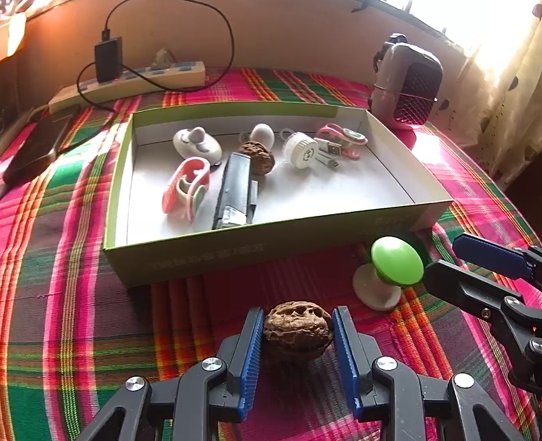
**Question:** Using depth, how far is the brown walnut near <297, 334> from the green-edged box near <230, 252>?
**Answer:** 0.054 meters

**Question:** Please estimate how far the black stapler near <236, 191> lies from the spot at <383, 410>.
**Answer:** 0.128 meters

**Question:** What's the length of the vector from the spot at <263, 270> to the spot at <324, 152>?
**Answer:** 0.131 meters

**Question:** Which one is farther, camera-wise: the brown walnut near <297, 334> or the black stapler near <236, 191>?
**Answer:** The black stapler

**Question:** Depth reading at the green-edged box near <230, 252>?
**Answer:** 0.131 meters

